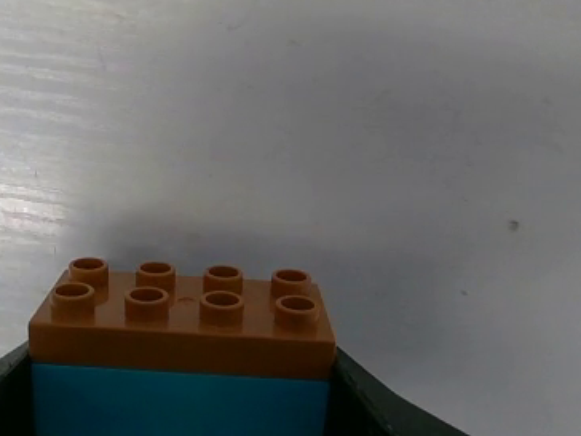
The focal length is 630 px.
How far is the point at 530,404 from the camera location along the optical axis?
19.7 cm

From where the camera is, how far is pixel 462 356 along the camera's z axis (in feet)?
0.622

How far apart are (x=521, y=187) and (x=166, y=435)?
114 millimetres

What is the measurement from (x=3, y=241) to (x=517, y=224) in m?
0.141

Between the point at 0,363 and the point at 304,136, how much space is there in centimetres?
9.3

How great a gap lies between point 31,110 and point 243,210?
0.061m

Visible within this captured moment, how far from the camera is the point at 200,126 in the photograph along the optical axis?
6.40 inches

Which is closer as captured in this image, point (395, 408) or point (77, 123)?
point (395, 408)

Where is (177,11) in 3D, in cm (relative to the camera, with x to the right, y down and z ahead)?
(-2.8, -5.0, 15.5)

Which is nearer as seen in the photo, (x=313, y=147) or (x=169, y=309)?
(x=169, y=309)

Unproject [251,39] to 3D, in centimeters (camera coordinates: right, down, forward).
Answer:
(-1.0, -4.4, 15.9)

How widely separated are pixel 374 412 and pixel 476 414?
10.9cm

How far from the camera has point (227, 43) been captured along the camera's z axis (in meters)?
0.158

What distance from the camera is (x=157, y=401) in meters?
0.126

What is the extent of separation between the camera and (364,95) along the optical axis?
0.544 ft

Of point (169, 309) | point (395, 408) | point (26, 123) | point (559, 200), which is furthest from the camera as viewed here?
point (559, 200)

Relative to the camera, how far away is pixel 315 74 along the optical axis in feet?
0.534

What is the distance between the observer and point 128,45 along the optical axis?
155mm

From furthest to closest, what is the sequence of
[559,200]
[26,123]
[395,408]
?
[559,200] > [26,123] > [395,408]

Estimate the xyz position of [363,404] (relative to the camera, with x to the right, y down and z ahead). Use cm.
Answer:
(1.2, 3.2, 10.5)

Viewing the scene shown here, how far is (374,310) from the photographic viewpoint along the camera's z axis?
0.182 meters

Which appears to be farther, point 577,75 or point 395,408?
point 577,75

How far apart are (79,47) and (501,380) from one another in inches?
6.02
